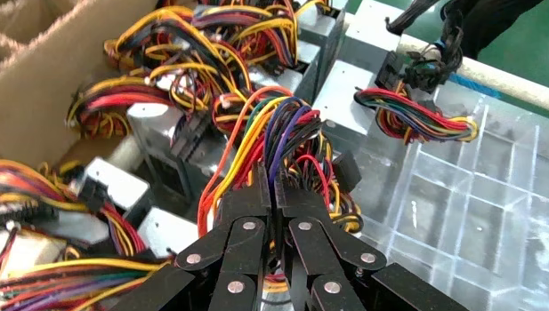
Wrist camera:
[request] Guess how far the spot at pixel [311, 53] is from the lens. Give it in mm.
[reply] Somewhere near 465 mm.
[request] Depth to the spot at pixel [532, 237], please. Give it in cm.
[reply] Approximately 54.3 cm.
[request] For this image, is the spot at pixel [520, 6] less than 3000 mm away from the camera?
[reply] yes
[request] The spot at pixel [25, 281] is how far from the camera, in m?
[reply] Maybe 0.238 m.
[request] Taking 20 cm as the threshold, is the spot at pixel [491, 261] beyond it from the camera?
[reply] yes
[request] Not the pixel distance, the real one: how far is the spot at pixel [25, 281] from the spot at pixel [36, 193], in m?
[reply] Straight line: 0.084 m.
